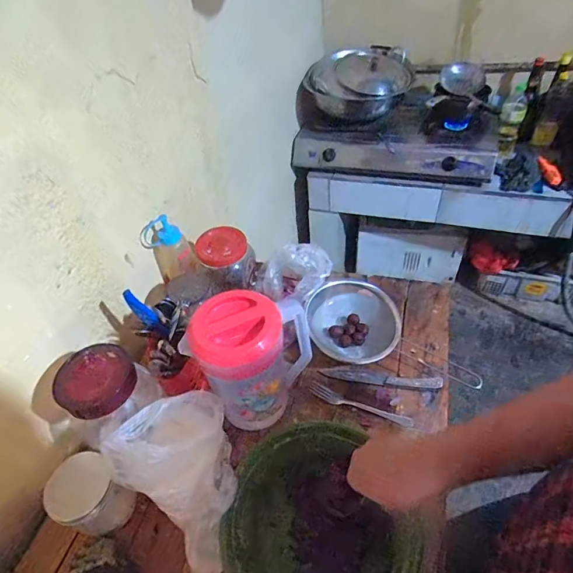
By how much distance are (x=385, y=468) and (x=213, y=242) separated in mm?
543

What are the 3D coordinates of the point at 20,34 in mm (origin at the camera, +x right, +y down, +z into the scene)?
(-330, -313, 492)

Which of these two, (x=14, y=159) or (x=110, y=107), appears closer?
(x=14, y=159)

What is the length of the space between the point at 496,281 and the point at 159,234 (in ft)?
5.209

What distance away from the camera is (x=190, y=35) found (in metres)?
0.819

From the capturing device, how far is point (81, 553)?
1.752ft

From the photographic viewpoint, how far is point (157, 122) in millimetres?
779

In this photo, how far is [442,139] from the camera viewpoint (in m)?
1.437

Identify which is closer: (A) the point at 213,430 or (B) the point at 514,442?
(B) the point at 514,442

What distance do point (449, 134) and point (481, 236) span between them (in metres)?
0.474

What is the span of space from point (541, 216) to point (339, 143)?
0.775 metres

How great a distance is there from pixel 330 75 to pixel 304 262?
99.5cm

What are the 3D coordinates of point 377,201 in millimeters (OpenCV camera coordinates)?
(358, -336, 1554)

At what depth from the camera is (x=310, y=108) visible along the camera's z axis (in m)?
1.530

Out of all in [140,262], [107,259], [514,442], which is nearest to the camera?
[514,442]

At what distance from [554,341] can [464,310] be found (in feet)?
1.241

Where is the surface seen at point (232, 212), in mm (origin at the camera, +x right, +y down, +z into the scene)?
(-316, -432, 2317)

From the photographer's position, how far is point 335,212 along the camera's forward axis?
1.667 meters

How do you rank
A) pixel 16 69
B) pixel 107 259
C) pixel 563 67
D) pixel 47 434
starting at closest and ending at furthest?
pixel 16 69
pixel 47 434
pixel 107 259
pixel 563 67

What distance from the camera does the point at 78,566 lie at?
52.0cm

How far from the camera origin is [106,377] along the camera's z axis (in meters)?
0.548

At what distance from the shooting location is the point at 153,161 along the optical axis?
78.2cm

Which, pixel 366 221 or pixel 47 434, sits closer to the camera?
pixel 47 434
